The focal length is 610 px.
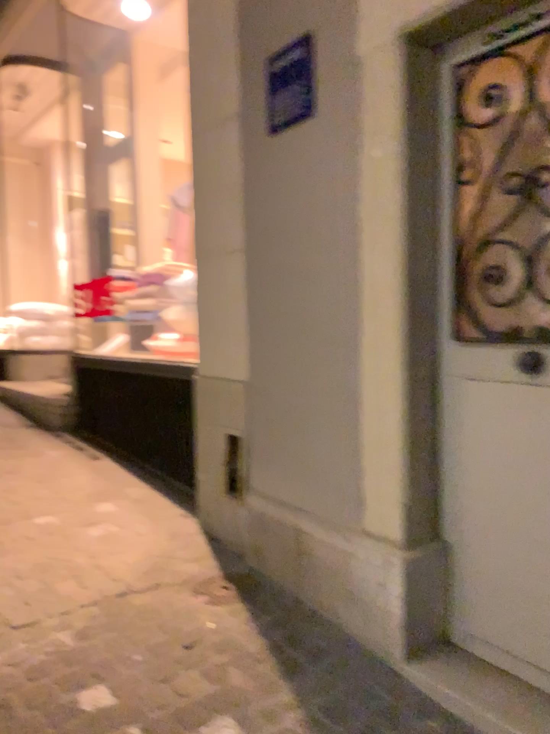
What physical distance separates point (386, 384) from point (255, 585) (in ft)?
3.19

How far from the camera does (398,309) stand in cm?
188

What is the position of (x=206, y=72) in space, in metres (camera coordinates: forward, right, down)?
(2.46, -0.27, -1.15)

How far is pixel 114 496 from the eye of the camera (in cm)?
310

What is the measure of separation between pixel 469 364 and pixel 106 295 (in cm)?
294

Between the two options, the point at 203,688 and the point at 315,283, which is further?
the point at 315,283

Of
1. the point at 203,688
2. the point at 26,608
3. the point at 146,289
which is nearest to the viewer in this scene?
the point at 203,688

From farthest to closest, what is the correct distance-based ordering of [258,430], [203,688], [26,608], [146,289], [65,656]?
[146,289] > [258,430] > [26,608] > [65,656] > [203,688]

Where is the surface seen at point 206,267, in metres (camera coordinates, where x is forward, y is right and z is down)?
(2.55, -0.28, -0.38)

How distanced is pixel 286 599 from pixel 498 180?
1.56m

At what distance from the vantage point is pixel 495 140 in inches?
65.6

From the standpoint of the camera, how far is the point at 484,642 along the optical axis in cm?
177

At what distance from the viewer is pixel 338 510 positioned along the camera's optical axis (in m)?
2.08

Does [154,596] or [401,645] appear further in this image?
[154,596]

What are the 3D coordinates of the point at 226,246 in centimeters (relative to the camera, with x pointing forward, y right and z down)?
(250, -19, -46)

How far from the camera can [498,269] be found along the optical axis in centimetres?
167

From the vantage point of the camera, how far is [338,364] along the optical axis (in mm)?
2045

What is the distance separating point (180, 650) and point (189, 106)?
207cm

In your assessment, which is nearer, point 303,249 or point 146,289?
point 303,249

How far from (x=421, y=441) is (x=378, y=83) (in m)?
1.08

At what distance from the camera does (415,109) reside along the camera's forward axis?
179 cm

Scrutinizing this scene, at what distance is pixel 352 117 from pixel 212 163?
0.74 meters

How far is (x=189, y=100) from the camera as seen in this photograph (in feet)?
8.43
